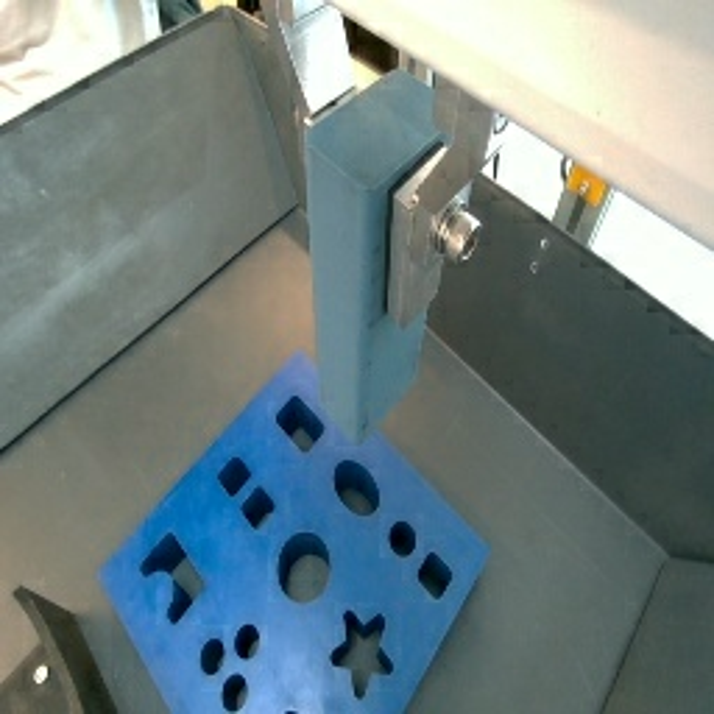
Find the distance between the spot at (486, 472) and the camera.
roughly 17.2 in
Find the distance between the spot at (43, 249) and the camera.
roughly 18.4 in
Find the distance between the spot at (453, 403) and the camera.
roughly 18.6 in
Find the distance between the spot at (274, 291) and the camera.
roughly 21.5 in
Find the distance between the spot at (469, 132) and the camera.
roughly 3.9 in
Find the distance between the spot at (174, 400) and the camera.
roughly 18.8 in
